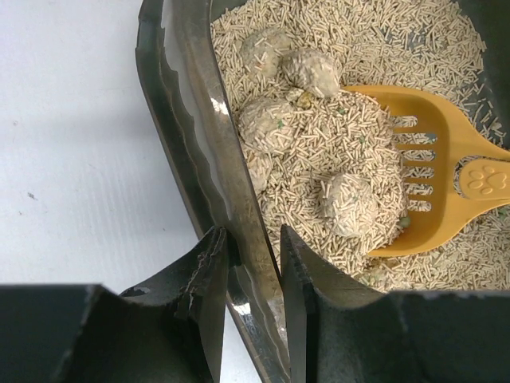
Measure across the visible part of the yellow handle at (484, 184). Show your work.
Actual span: about 2.1 cm
Edge pixels: (484, 159), (484, 199)
Span in pixels = 199 - 159 = 40 px
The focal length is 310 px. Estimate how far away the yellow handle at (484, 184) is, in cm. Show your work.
Distance = focal length * actual span / span in pixels = 310 * 2.1 / 40 = 16.3 cm
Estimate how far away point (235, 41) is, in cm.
19.6
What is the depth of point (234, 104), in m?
0.20
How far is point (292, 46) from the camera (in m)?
0.20
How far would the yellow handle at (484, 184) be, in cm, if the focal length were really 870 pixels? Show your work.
Distance = focal length * actual span / span in pixels = 870 * 2.1 / 40 = 45.7 cm
